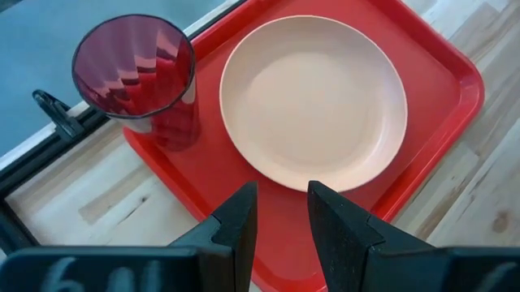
Which way, left or right, is the correct direction to pan the camera to centre the cup?
Options: right | left
left
If air were blown at the cup from the outside inward toward the photo's middle, which way would the cup be pushed, left or right?
Options: left | right
right
